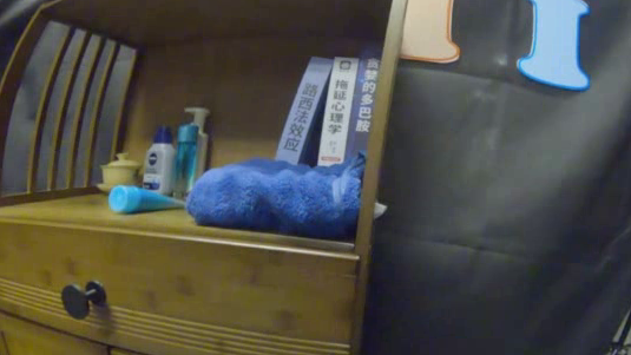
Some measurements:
Query: Is the spot at <490, 110> at less than 120 centimeters from the camera?
Result: yes
Query: Is the spot at <488, 51> at less than 46 centimeters from the camera?
Result: no
Query: Is the spot at <346, 268> at less than 20 centimeters from the camera?
Result: no
